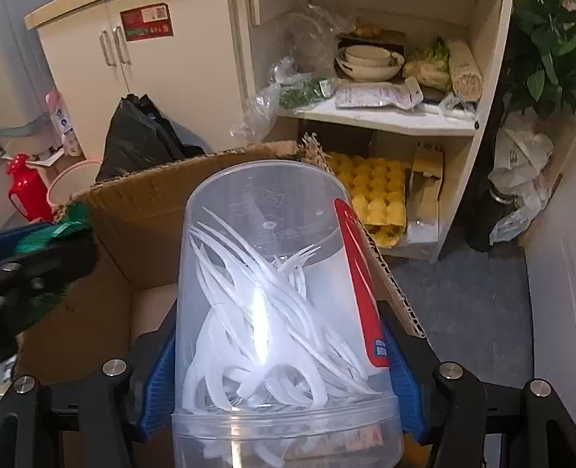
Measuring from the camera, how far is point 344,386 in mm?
75

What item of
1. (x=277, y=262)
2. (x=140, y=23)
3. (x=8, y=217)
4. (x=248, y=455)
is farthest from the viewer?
(x=8, y=217)

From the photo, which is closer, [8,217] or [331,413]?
[331,413]

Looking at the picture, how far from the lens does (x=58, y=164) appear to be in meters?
0.973

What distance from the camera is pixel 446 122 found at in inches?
23.77

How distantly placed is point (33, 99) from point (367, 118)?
41.55 inches

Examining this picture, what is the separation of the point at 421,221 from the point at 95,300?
33.88 inches

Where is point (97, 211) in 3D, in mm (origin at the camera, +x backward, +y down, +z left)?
(-260, -18, 170)

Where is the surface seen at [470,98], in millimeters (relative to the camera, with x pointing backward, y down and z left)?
(-574, -277, -385)

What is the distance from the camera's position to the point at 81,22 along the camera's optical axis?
591 millimetres

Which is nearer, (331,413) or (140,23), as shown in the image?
(331,413)

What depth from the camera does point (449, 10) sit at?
2.177 ft

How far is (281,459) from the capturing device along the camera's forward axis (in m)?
0.063

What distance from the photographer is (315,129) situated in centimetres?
103.1

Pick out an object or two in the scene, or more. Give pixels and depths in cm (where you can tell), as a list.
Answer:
- clear plastic jar (278, 287)
- cardboard box (134, 207): 26.9 cm
- green packet (70, 225): 12.6 cm

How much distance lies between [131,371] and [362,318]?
6.2 centimetres

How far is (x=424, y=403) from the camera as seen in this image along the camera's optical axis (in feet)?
0.222
